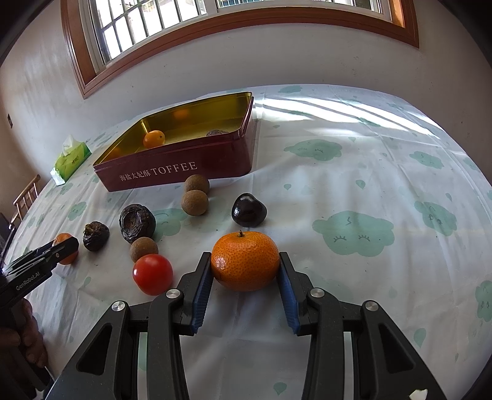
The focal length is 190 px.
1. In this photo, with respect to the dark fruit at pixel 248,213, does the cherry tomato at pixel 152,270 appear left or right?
left
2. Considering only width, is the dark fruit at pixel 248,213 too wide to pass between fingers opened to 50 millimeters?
no
